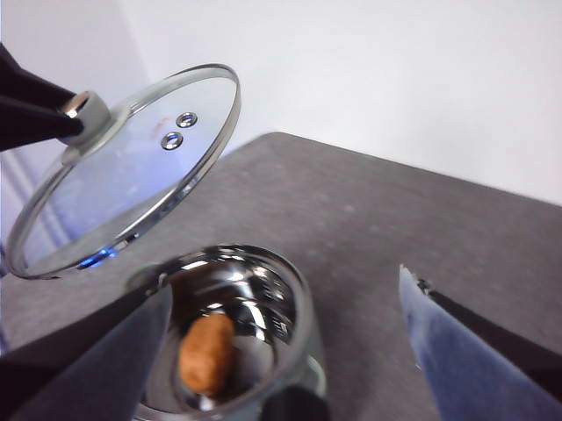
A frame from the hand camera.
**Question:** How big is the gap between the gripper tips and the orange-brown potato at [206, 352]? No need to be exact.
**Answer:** Around 34 centimeters.

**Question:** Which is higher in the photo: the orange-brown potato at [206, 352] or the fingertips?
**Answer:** The fingertips.

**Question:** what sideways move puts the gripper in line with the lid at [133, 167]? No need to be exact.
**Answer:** Left 11 centimeters.

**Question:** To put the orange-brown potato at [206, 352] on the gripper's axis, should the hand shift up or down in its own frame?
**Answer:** Down.

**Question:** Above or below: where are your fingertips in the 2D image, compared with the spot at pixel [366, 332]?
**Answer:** Above.

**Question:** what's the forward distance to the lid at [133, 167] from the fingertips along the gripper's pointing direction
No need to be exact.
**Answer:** Around 16 centimeters.

